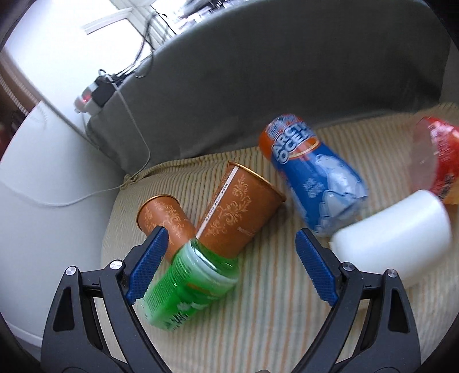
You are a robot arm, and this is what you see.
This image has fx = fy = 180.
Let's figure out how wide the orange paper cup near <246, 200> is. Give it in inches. ~2.2 in.
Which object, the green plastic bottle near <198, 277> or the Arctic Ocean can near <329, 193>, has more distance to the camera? The green plastic bottle.
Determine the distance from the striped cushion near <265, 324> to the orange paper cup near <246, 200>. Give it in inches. ~5.3 in.
